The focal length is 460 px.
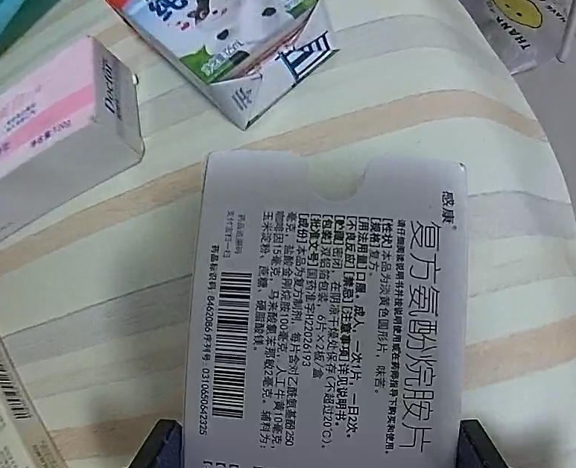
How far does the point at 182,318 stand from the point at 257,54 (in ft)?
0.299

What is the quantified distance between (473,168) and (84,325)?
15.2cm

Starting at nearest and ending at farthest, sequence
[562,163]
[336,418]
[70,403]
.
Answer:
[336,418] < [70,403] < [562,163]

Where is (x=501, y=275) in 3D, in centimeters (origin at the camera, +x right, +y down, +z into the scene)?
(6.5, 1.1, 13.0)

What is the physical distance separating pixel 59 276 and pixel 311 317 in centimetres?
11.9

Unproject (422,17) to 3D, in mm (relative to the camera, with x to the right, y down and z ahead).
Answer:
(50, -87, 162)

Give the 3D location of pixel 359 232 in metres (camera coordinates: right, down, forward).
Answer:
(0.018, -0.001, 0.114)

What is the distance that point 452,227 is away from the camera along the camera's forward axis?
11.2 centimetres

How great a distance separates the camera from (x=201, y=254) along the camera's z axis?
11.5 cm

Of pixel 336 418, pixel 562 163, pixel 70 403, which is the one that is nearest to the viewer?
pixel 336 418

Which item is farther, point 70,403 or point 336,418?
point 70,403

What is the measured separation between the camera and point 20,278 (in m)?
0.181

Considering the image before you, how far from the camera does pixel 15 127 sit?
157 mm

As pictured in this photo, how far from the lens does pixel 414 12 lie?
0.535 ft

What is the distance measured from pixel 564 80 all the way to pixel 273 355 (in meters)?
1.059

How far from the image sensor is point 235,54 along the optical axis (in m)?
0.136

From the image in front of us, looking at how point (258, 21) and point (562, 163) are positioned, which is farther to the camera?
point (562, 163)

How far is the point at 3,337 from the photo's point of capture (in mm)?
177

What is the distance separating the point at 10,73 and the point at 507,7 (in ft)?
3.189

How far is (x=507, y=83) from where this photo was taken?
0.178 metres

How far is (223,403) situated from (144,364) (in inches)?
2.37

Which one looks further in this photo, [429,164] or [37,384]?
[37,384]

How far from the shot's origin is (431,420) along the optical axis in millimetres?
100
